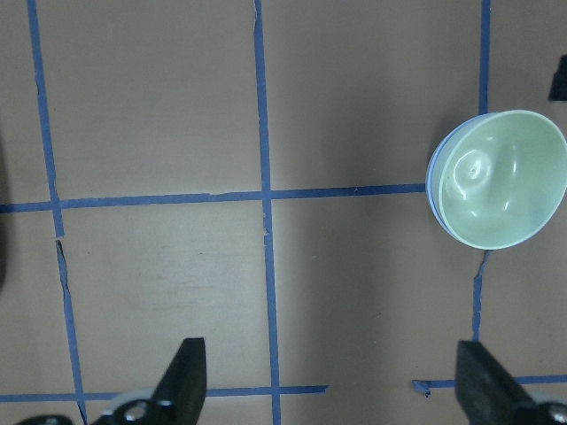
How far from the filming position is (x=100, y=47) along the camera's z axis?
0.45 meters

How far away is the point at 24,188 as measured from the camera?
469 mm

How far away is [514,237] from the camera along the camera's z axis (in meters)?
0.41

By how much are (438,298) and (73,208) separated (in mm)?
437

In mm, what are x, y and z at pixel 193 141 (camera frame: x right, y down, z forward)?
(-103, -82, 459)

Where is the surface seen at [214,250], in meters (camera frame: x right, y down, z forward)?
(-0.082, 0.042, 0.478)

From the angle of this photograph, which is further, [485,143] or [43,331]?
[43,331]

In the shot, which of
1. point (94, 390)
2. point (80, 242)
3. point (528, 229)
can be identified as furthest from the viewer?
point (94, 390)

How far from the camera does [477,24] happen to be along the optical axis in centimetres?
43.6

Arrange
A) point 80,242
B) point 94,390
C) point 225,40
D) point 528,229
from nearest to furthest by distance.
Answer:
point 528,229 < point 225,40 < point 80,242 < point 94,390

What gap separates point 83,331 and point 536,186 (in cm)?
53.5

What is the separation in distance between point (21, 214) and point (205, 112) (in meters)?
0.25

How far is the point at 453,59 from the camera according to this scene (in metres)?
0.44

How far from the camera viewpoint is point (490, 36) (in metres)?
0.44

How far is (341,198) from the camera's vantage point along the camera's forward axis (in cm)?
46.7

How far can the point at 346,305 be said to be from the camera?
0.49 m

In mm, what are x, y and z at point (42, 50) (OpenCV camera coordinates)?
(-265, -179, 447)

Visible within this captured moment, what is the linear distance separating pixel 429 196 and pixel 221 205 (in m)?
0.23

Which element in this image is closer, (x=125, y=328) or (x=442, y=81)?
(x=442, y=81)

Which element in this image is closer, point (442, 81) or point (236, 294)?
point (442, 81)

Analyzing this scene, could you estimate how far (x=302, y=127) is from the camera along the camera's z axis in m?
0.46

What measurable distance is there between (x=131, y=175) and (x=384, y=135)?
28.7cm

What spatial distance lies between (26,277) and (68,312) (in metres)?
0.07
